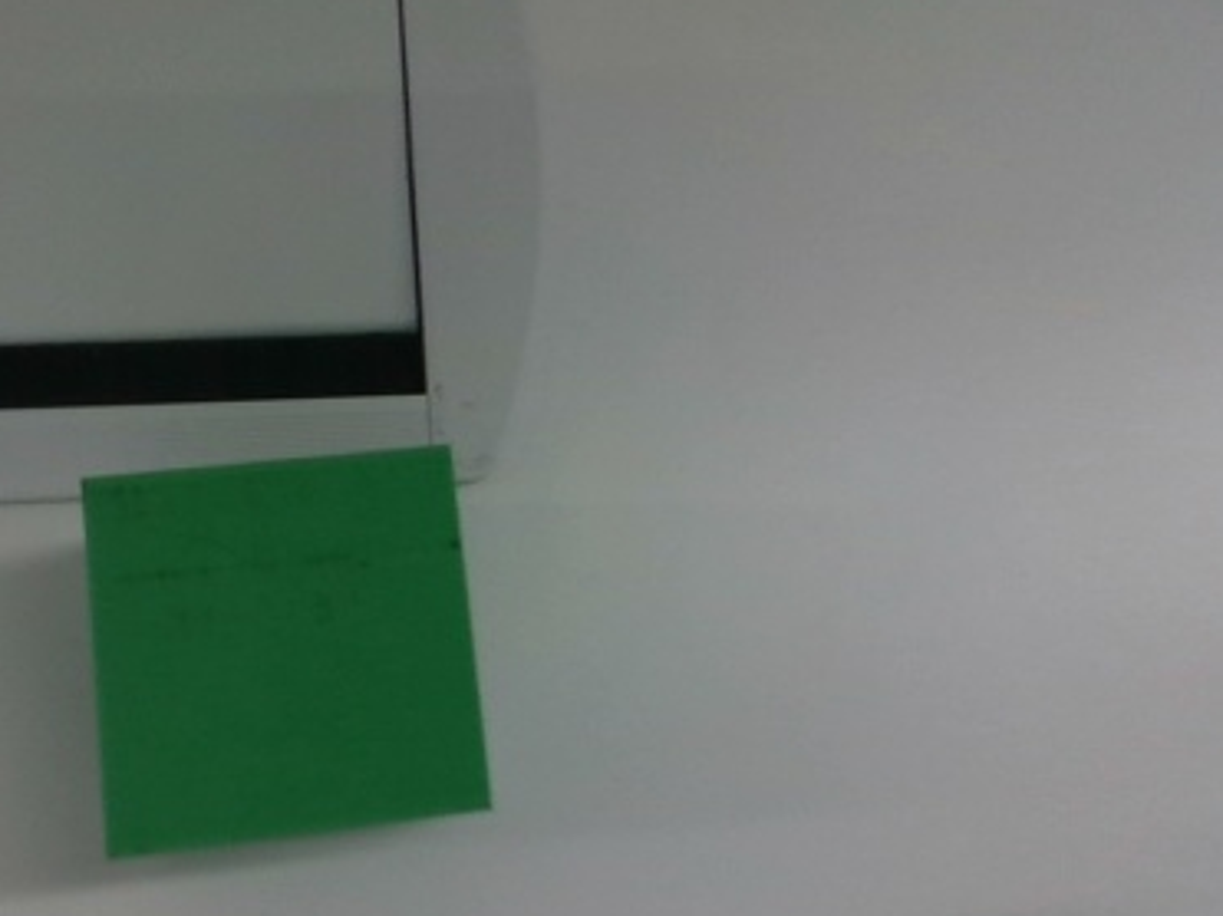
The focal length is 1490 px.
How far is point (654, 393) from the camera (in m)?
0.26
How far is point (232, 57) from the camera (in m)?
0.26
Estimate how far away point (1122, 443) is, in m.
0.26
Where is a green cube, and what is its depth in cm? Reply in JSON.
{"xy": [281, 654], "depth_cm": 20.6}
